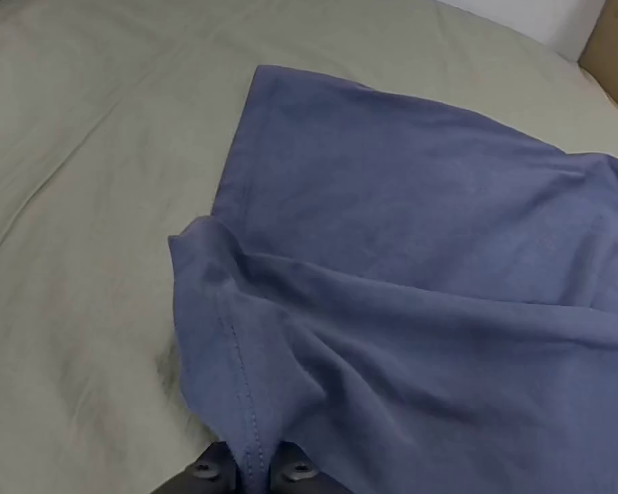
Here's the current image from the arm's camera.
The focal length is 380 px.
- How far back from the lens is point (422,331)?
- Approx. 189 mm.
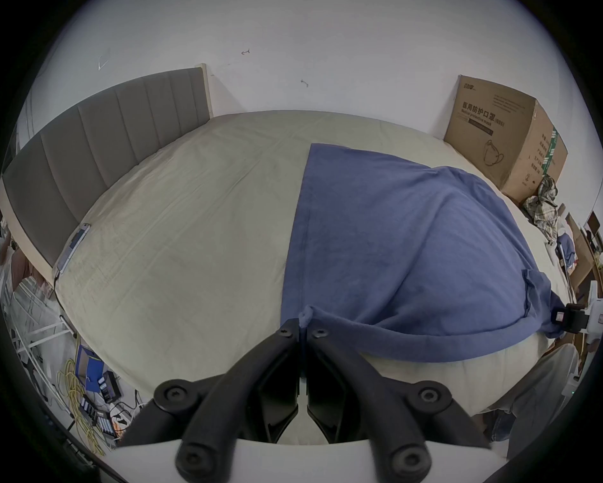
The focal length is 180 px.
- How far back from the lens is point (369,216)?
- Approx. 252 mm.
